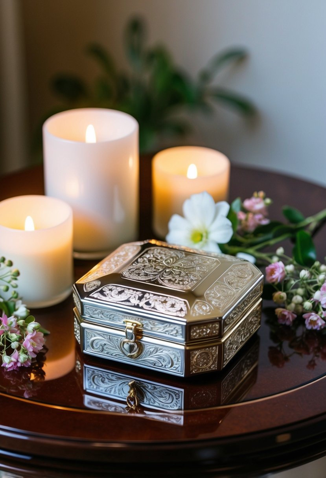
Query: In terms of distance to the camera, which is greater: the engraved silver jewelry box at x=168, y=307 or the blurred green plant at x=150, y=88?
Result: The blurred green plant
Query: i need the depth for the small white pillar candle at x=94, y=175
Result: ~74.1 centimetres
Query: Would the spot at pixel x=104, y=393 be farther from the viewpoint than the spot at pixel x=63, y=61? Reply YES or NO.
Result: NO
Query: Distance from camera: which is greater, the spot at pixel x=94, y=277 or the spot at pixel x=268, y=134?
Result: The spot at pixel x=268, y=134
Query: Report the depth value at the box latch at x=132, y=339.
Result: ~61.3 centimetres
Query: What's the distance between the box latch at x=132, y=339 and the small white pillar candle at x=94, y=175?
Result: ~18.1 centimetres
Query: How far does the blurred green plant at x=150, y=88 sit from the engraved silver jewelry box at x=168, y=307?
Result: ~87.0 centimetres
